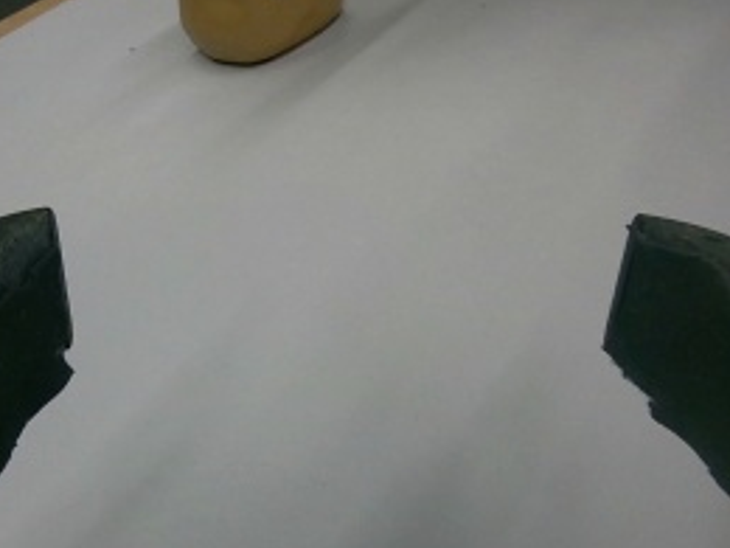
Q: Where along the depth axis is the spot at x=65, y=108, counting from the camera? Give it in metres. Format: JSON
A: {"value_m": 0.293}
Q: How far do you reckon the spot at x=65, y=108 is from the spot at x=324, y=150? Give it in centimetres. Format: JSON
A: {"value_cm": 15.1}
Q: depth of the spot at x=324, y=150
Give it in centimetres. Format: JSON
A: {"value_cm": 23.6}
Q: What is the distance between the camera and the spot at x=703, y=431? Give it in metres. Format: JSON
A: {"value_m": 0.084}
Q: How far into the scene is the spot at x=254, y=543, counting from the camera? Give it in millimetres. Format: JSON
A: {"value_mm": 134}
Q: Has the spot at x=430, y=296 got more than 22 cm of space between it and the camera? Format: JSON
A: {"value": false}
